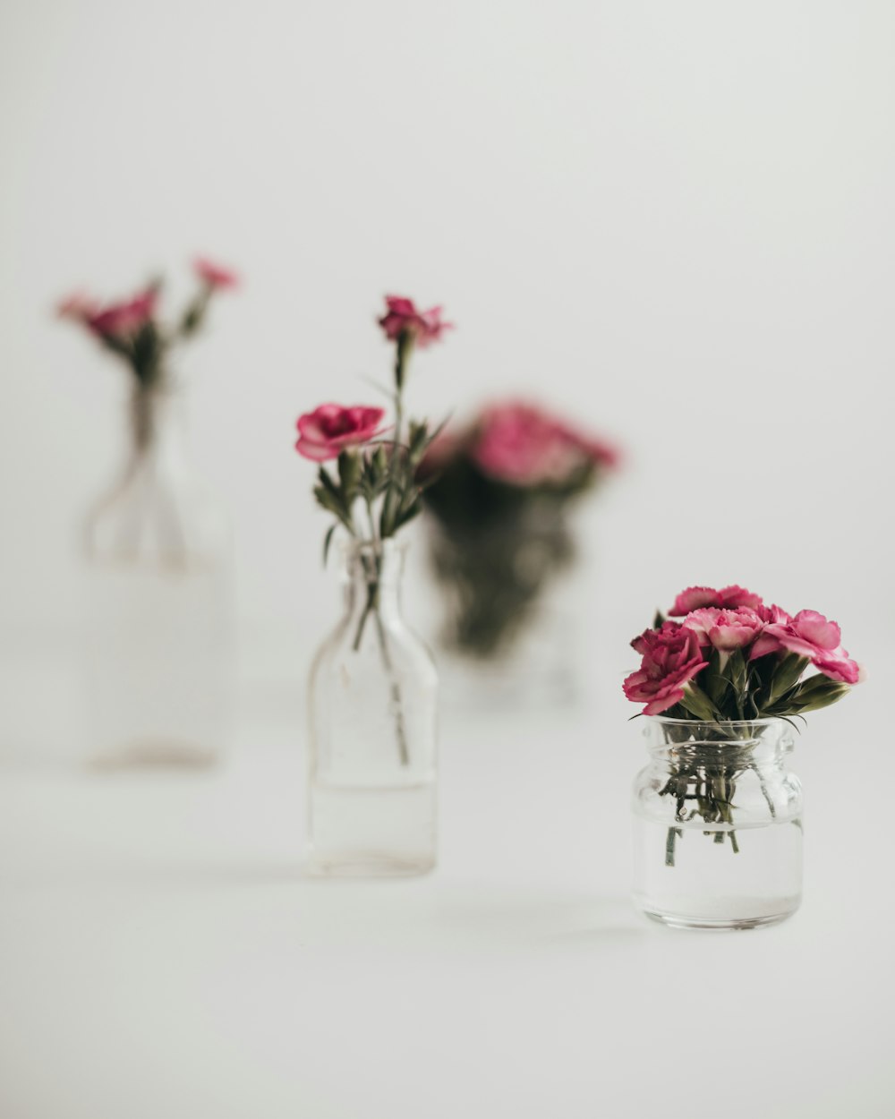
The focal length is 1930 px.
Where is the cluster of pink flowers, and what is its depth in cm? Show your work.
Position in the image: (728, 636)
Opposite edges: (639, 653), (838, 627)
Apparent size = √((838 − 639)² + (653 − 627)²) = 201 px
Physical size ≈ 8.0 cm
Distance from the camera = focal length × physical size ÷ apparent size = 1930 × 8.0 ÷ 201 = 76.8 cm
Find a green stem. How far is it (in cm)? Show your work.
Position in the image: (385, 653)
Opposite edges: (362, 556), (407, 764)
Apparent size = √((407 − 362)² + (764 − 556)²) = 213 px
Physical size ≈ 9.7 cm
Distance from the camera = focal length × physical size ÷ apparent size = 1930 × 9.7 ÷ 213 = 87.9 cm
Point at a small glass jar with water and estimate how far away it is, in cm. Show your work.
Position in the image: (719, 824)
Opposite edges: (716, 723), (719, 926)
Apparent size = √((719 − 716)² + (926 − 723)²) = 203 px
Physical size ≈ 8.4 cm
Distance from the camera = focal length × physical size ÷ apparent size = 1930 × 8.4 ÷ 203 = 79.9 cm
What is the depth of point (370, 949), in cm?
81.0
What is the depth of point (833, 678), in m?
0.774
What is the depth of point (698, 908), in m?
0.803
